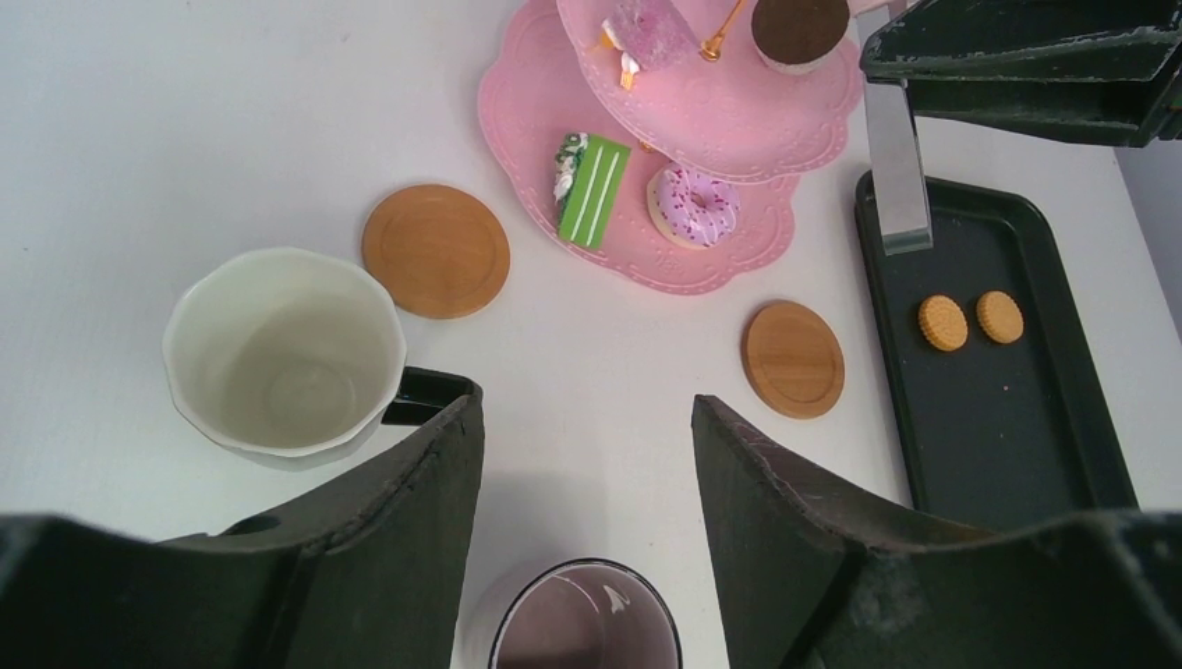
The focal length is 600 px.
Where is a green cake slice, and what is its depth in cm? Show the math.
Location: (588, 202)
Edge pixels: (574, 243), (610, 141)
Size in pixels = √((610 - 574)² + (243 - 141)²) = 108 px
True size ≈ 7.0 cm
Depth = focal length · true size / size in pixels = 600 · 7.0 / 108 = 38.9 cm
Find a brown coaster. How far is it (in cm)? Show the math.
Location: (432, 240)
Edge pixels: (390, 196), (484, 304)
Size in pixels = √((484 - 390)² + (304 - 196)²) = 143 px
True size ≈ 9.0 cm
Depth = focal length · true size / size in pixels = 600 · 9.0 / 143 = 37.8 cm
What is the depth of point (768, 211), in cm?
47.1
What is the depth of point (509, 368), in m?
0.372
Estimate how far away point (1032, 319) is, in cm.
56.4
